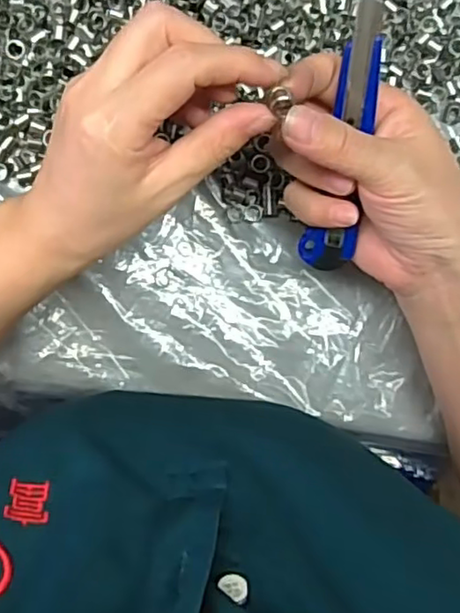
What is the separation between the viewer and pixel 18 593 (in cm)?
23.4

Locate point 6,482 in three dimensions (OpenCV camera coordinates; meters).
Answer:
(-0.091, 0.069, 0.264)

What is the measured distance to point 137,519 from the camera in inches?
10.24

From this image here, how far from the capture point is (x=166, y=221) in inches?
13.93

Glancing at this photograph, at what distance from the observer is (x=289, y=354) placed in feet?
1.197

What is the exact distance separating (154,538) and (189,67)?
0.175 m

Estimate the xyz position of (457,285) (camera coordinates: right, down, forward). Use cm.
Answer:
(10.1, -1.2, 29.2)

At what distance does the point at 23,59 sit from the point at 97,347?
16.2cm

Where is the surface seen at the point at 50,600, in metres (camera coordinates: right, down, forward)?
(-0.062, 0.098, 0.232)

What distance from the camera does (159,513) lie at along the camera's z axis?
0.855 feet

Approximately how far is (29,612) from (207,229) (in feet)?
0.667

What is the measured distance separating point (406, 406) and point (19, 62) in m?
0.289

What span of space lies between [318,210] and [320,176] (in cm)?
1.7

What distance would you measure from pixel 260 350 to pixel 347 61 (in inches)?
6.67

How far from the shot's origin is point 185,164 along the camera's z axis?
0.248 m

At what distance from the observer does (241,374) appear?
14.23 inches

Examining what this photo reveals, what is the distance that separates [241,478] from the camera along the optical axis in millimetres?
280

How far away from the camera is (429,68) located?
357 millimetres
